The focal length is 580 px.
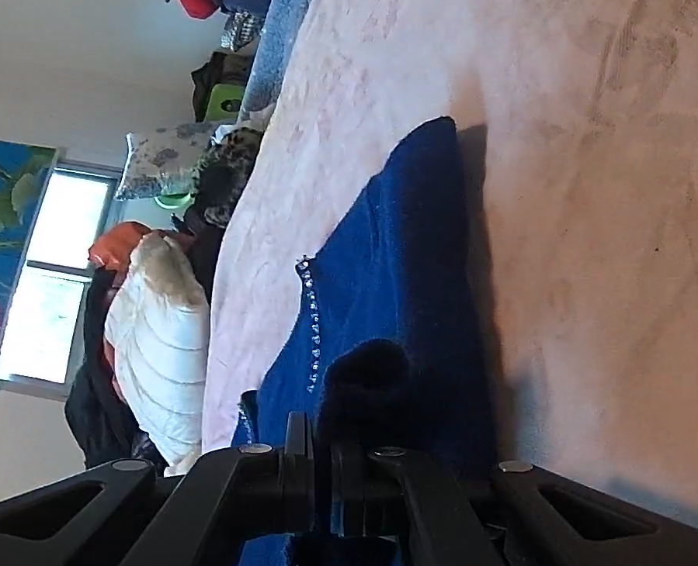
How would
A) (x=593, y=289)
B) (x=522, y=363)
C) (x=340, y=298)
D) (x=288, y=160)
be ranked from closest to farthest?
(x=593, y=289), (x=522, y=363), (x=340, y=298), (x=288, y=160)

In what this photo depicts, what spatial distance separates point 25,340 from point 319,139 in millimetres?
2204

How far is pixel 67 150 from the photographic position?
2469 mm

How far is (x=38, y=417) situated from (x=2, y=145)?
1.326m

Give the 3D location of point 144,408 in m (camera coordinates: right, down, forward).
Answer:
(-0.321, 0.198, 0.854)

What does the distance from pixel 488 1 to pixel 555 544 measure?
0.537 feet

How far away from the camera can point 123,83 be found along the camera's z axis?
106.68 inches

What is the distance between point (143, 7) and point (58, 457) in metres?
1.960

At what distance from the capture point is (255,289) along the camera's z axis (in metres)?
0.500

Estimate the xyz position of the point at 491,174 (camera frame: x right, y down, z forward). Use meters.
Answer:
(0.041, -0.031, 0.160)

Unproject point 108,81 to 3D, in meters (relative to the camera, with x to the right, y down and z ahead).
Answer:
(-1.234, -1.051, 2.682)

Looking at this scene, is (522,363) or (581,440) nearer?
(581,440)

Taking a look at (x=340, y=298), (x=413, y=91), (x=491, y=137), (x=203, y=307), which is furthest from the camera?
(x=203, y=307)

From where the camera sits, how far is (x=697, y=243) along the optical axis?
3.39 inches

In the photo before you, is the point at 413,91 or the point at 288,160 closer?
the point at 413,91

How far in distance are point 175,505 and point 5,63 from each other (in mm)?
3203

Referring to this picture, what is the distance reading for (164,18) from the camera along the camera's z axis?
2337 millimetres

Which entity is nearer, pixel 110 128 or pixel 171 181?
pixel 171 181

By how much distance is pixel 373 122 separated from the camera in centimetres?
26.7

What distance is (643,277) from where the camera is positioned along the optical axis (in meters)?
0.098

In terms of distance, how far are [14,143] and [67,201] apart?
43.0 centimetres

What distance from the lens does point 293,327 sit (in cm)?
35.3

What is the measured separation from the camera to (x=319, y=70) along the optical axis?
398 mm
